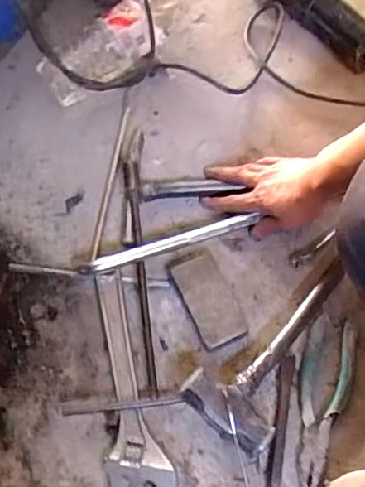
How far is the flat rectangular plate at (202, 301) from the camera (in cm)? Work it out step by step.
Endpoints: (185, 254), (231, 344)
Actual span ≈ 11.9 cm
Apparent span = √((231 - 185)² + (344 - 254)²) = 101 px
Focal length ≈ 560 px
Depth = focal length · actual span / apparent span = 560 · 11.9 / 101 = 66.0 cm
